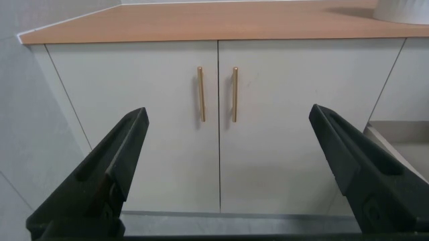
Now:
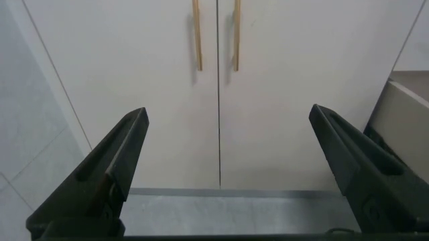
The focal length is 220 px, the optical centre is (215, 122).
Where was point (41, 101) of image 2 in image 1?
[64, 143]
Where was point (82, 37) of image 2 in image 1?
[100, 92]
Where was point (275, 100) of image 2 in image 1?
[269, 141]
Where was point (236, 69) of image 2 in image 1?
[234, 121]
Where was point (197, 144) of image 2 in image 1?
[200, 176]
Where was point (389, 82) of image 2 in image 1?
[367, 127]
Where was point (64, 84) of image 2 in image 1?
[83, 128]
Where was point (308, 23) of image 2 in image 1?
[295, 83]
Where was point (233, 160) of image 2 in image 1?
[232, 188]
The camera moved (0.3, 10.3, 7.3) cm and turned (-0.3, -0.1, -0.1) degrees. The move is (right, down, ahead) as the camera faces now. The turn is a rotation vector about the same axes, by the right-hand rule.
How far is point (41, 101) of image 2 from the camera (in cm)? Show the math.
Same point in image 1: (64, 143)
Lens distortion: small
Corrected for the turn = (64, 143) rotated by (0.3, 0.1, 0.1) degrees = (65, 142)
Disparity in y = 142 - 101 = 41 px
Pixels from centre = 142 - 122 = 20 px
Depth = (focal length × move down - pixels from centre × move ahead) / disparity = (220 × 10.3 - 20 × 7.3) / 41 = (2266 - 146) / 41 = 2120 / 41 = 51.7 cm
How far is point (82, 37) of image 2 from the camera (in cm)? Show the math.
Same point in image 1: (100, 92)
Lens distortion: small
Corrected for the turn = (100, 92) rotated by (0.3, 0.1, 0.1) degrees = (100, 91)
Disparity in y = 91 - 37 = 54 px
Pixels from centre = 91 - 122 = -31 px
Depth = (focal length × move down - pixels from centre × move ahead) / disparity = (220 × 10.3 - (-31) × 7.3) / 54 = (2266 - (-226.3)) / 54 = 2492.3 / 54 = 46.2 cm
